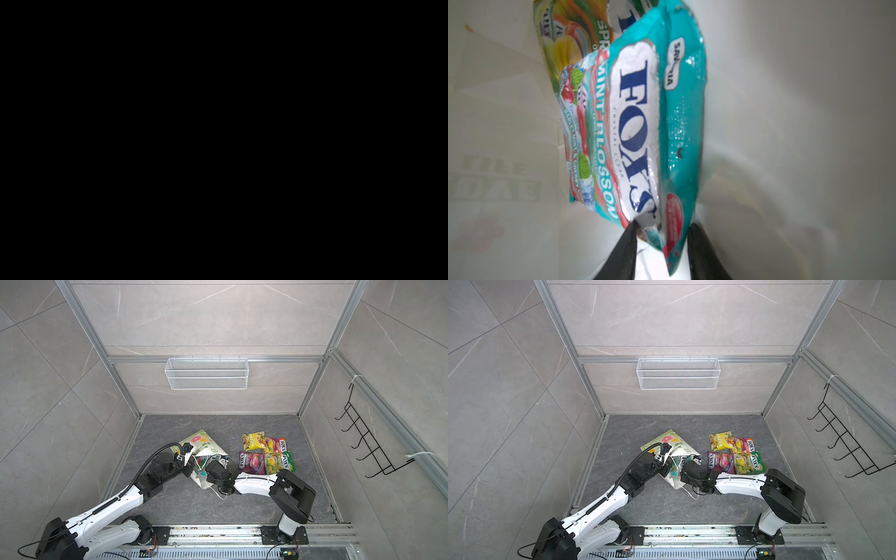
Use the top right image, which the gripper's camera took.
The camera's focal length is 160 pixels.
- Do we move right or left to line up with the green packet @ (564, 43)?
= left
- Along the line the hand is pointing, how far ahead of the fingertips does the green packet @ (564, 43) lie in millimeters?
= 97
